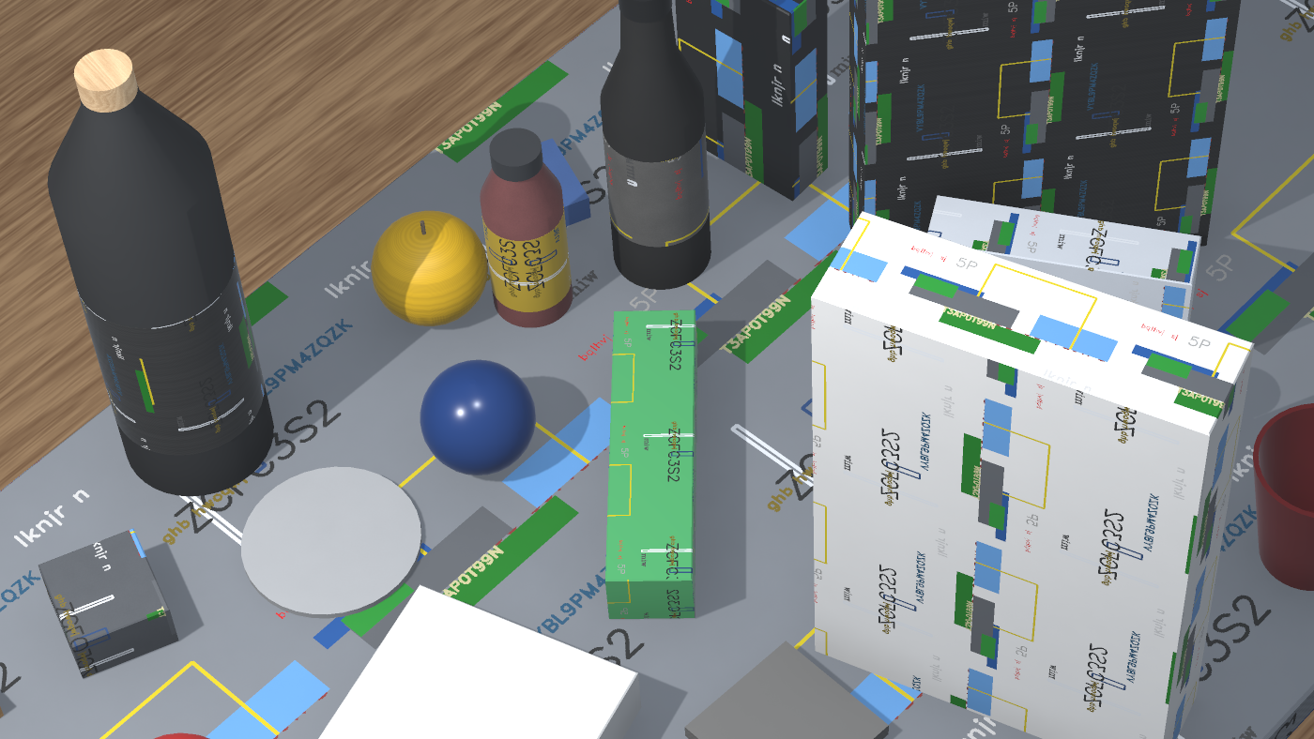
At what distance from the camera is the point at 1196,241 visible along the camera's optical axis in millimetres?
1804

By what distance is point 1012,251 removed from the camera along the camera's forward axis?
180.6 centimetres

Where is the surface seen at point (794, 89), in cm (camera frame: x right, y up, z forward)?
(8.2, 16.7, 187.7)

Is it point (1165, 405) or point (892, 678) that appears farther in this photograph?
point (892, 678)

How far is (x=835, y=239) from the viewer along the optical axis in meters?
1.931

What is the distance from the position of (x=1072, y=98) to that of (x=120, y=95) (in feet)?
1.779

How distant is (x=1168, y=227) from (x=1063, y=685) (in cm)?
36.1

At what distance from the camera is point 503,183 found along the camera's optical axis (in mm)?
1815

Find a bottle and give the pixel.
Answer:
(525, 233)

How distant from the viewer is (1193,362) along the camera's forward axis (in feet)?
4.819

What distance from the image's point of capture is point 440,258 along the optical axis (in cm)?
185.7

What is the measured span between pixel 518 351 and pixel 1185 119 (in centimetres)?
41.6

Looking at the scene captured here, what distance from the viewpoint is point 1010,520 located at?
1566 mm

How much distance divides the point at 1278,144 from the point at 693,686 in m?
0.534

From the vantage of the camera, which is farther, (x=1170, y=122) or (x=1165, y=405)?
(x=1170, y=122)

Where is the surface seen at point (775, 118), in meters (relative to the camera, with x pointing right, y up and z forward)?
(0.072, 0.152, 1.904)

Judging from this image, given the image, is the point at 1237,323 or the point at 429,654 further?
the point at 1237,323

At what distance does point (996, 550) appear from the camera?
159.1cm
